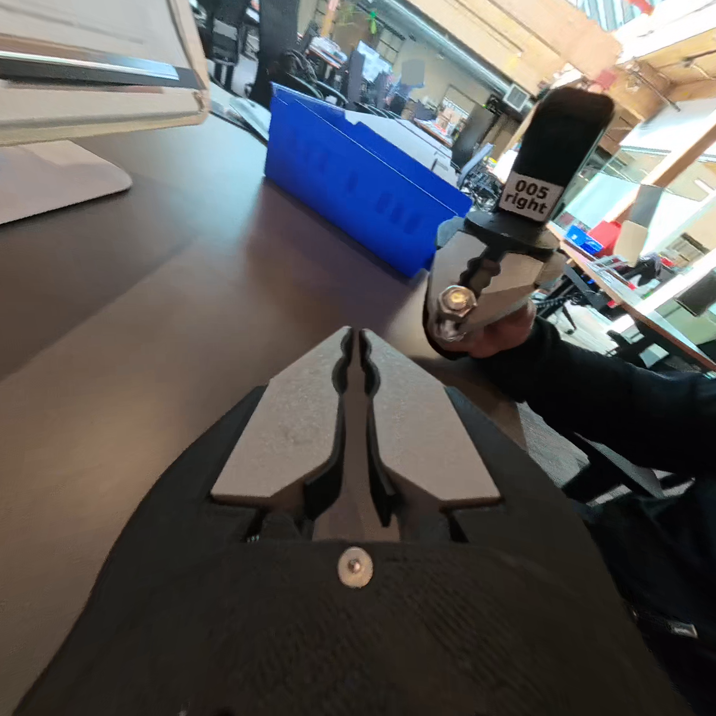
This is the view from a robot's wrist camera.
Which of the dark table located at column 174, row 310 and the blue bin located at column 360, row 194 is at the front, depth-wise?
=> the dark table
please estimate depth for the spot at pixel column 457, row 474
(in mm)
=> approximately 69 mm
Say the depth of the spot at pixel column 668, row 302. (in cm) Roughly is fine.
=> approximately 284 cm
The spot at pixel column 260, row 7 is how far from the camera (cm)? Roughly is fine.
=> approximately 145 cm
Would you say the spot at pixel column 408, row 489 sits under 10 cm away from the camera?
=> yes
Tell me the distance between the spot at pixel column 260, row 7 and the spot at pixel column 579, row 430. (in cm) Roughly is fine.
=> approximately 221 cm
